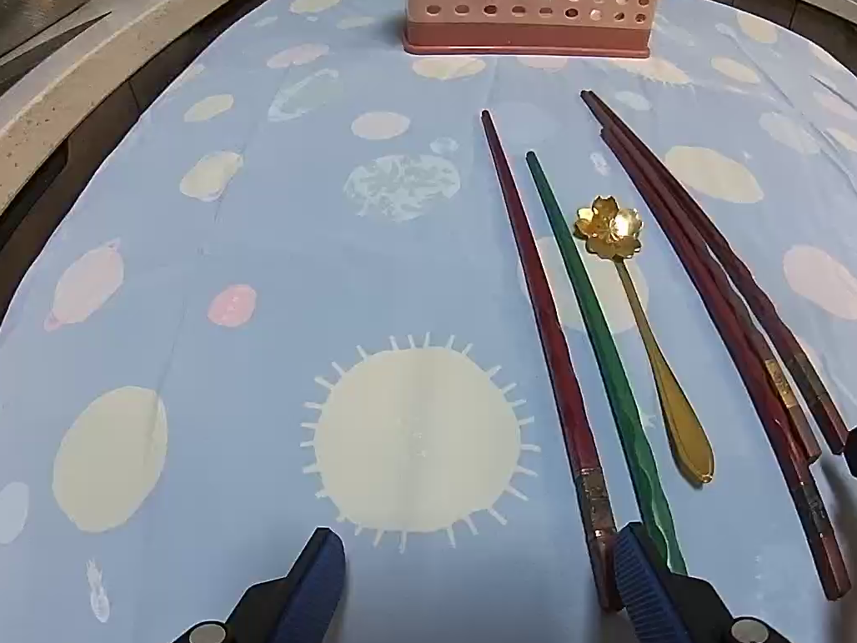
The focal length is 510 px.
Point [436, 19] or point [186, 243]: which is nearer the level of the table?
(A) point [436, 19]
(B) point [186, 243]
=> B
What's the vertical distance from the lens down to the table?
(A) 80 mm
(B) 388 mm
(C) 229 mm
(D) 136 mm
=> D
